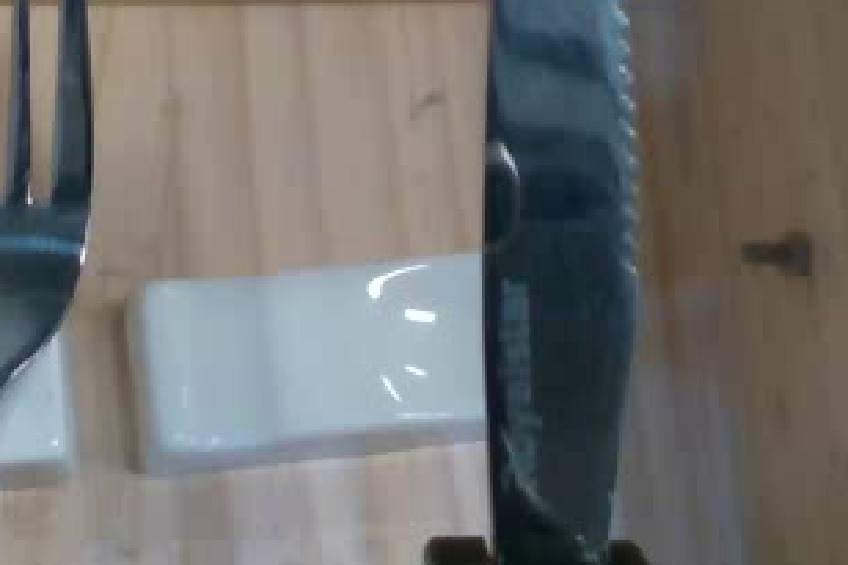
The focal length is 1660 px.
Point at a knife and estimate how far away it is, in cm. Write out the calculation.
Location: (560, 172)
Opposite edges: (485, 195), (634, 195)
Span in the image = 634 - 485 = 149 px
True span ≈ 1.4 cm
Depth = focal length × true span / span in the image = 1660 × 1.4 / 149 = 15.6 cm
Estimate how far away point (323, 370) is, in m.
0.287
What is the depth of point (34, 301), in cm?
27.1
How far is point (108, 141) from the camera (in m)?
0.312
